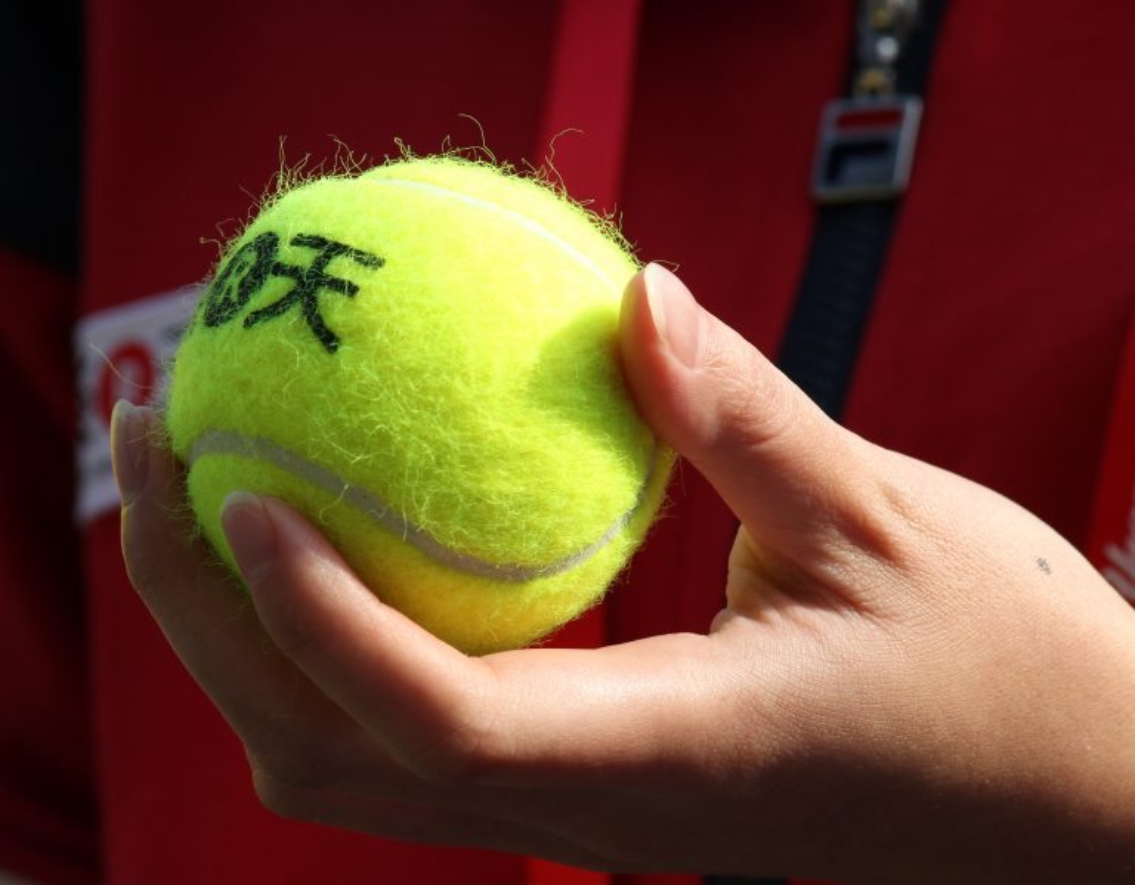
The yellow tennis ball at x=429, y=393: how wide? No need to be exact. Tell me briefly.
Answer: Around 7 centimeters, I'd say.
